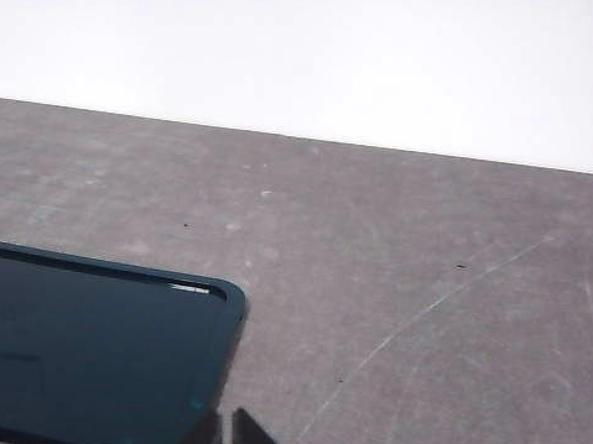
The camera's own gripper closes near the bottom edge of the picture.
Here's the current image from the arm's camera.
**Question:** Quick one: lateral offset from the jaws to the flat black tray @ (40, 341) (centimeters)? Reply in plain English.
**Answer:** Laterally, the flat black tray @ (40, 341) lies away from the gripper tips by 10.6 cm to the left.

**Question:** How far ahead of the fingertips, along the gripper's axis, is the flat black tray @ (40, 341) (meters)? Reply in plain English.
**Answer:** Looking down the gripper's axis, the fingertips are behind the flat black tray @ (40, 341) by 0.186 m.

